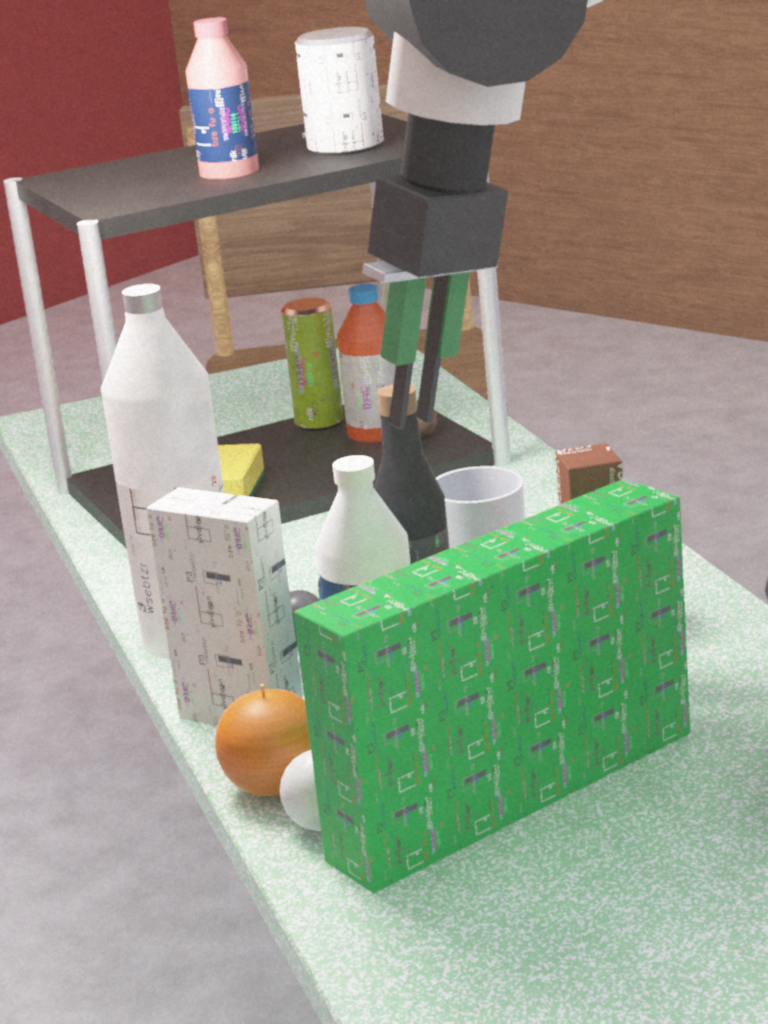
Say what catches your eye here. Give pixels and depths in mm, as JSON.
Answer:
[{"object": "box", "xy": [223, 599], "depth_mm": 1517}, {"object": "can", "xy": [312, 364], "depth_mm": 2095}]

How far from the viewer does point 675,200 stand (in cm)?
442.0

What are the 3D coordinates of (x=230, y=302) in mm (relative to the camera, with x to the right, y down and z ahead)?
(-391, -533, 5091)

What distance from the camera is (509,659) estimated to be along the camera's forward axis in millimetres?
1352

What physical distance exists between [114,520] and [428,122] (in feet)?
3.033

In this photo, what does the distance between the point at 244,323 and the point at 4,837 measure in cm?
235.0

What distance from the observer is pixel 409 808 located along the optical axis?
4.366 ft

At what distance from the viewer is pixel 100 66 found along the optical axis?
204.08 inches

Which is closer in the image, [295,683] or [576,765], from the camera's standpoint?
[576,765]

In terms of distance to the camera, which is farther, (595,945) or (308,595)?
(308,595)

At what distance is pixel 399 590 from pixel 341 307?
3683mm

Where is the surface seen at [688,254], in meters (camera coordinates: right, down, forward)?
(0.677, -0.572, 4.446)

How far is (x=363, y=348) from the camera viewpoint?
80.36 inches

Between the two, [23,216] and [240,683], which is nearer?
[240,683]

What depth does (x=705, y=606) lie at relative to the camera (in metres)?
1.684

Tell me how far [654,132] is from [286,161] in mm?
2622

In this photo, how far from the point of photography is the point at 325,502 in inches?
77.04

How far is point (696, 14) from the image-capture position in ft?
13.835
